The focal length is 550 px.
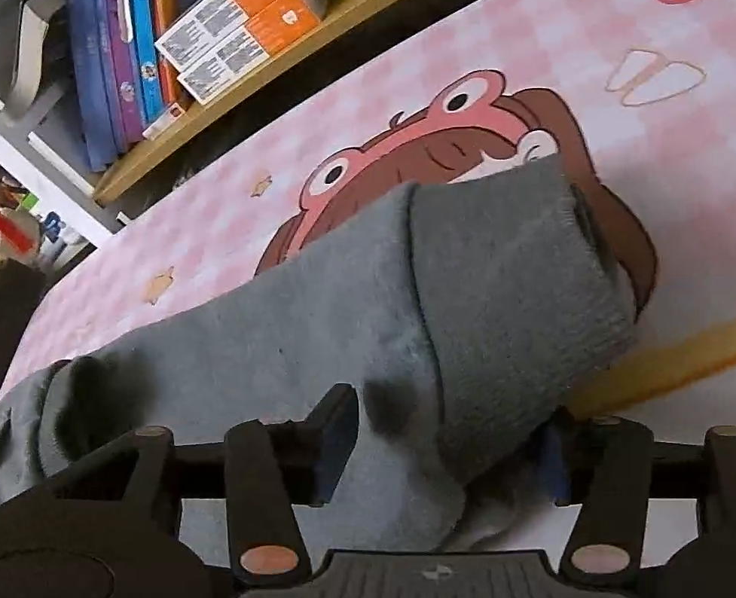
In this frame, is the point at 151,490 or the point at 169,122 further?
the point at 169,122

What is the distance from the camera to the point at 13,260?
0.711 meters

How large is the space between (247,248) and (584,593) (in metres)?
0.325

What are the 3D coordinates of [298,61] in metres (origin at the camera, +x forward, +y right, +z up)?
(0.449, -0.063, 0.201)

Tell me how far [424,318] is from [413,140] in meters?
0.188

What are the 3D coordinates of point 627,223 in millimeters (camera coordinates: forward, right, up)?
(181, 91, 26)

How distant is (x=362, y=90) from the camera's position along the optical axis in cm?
38.9

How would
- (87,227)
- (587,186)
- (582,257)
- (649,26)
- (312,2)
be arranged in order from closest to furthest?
(582,257) → (587,186) → (649,26) → (312,2) → (87,227)

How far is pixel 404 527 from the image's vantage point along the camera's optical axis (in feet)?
0.426

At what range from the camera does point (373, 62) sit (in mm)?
409

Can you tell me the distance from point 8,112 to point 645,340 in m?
0.639

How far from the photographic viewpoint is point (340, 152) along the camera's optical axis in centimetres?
34.9

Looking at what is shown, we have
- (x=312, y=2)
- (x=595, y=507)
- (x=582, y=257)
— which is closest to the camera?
(x=595, y=507)

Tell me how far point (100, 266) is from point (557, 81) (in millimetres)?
501

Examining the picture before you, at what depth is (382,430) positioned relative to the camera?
0.138 metres

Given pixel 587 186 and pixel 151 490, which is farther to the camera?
pixel 587 186

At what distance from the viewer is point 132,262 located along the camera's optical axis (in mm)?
492

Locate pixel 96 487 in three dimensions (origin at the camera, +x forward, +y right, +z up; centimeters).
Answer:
(7.9, -4.4, -3.0)

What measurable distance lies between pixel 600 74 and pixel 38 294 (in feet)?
2.524

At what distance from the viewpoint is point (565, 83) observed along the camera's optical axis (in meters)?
0.248

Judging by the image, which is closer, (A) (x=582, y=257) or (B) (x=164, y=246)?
(A) (x=582, y=257)

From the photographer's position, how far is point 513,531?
14.2 cm

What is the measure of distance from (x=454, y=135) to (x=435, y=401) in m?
0.187
